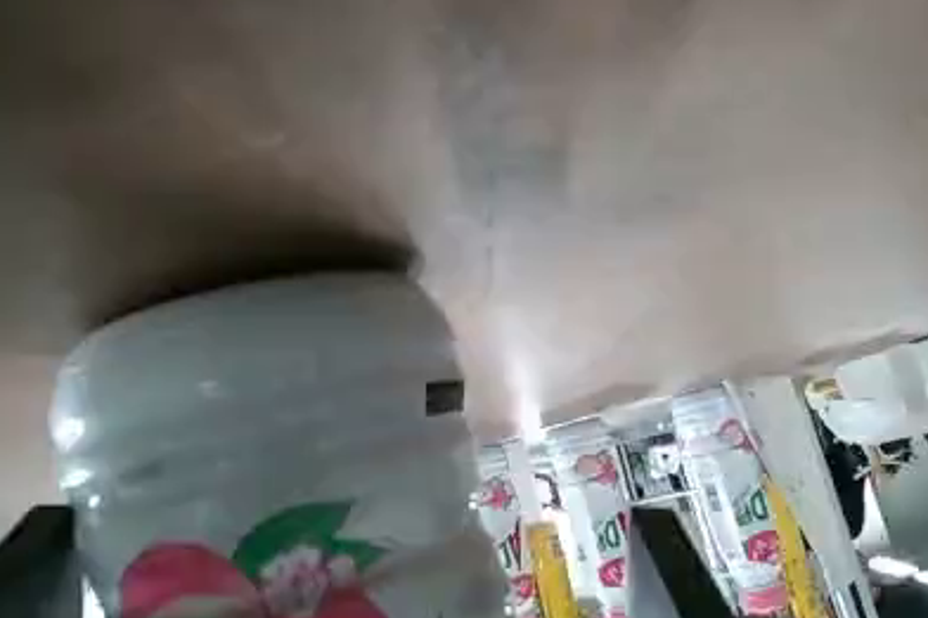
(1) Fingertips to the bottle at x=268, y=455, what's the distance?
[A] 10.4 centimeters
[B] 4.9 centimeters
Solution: B
